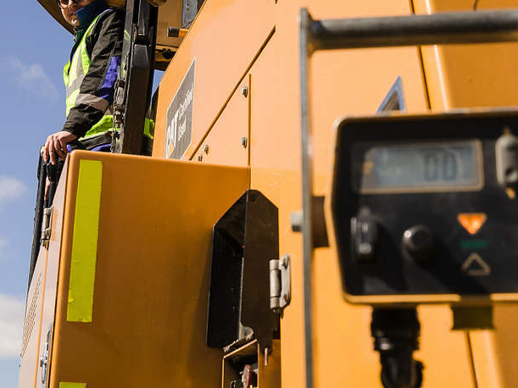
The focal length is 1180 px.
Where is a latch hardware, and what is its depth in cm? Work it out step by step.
Pixel: (281, 284)
Edge pixels: (279, 314), (282, 256)
Size in pixels = √((282 - 279)² + (314 - 256)²) = 58 px
Physical size ≈ 9.2 cm
Distance from the camera = focal length × physical size / size in pixels = 1180 × 9.2 / 58 = 187.2 cm
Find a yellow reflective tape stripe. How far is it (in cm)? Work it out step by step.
Pixel: (85, 241)
Edge pixels: (78, 321), (90, 160)
Size in pixels = √((90 - 78)² + (321 - 160)²) = 161 px
Physical size ≈ 30.1 cm
Distance from the camera = focal length × physical size / size in pixels = 1180 × 30.1 / 161 = 220.6 cm
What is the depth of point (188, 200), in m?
2.285
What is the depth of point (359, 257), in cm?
129.7
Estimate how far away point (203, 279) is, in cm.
224.7
